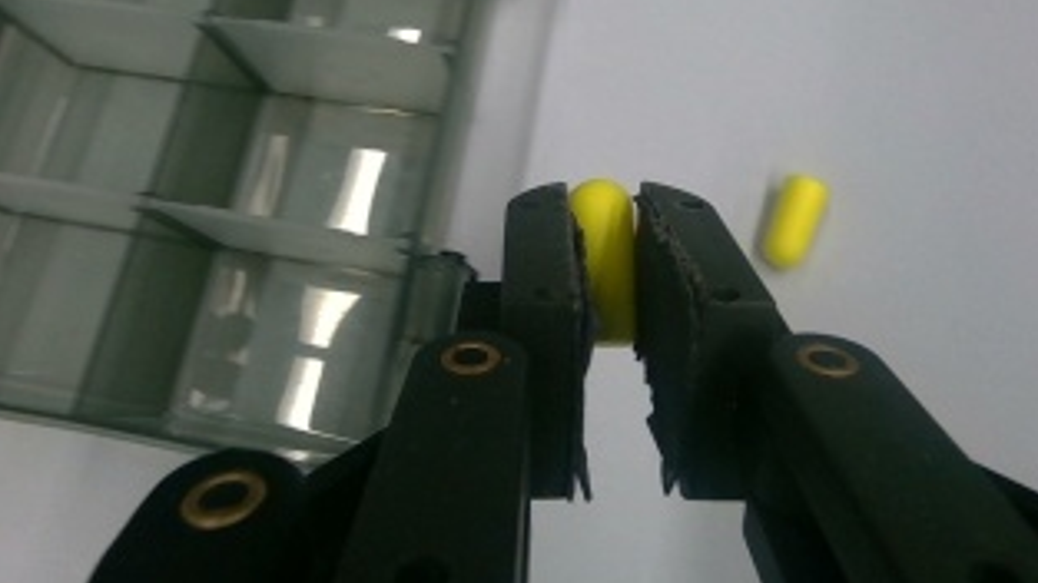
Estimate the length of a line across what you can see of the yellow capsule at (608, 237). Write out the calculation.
Actual span ~ 2.1 cm
Opposite edges: (597, 178), (628, 341)
Span in pixels = sqrt((628 - 597)**2 + (341 - 178)**2) = 166 px
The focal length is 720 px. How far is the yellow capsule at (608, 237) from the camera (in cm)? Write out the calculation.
Depth = focal length * actual span / span in pixels = 720 * 2.1 / 166 = 9.1 cm
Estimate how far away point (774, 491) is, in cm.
6.9
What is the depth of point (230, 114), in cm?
19.9
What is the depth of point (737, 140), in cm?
21.1
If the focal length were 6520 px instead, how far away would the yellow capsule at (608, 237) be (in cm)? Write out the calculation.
Depth = focal length * actual span / span in pixels = 6520 * 2.1 / 166 = 82.5 cm
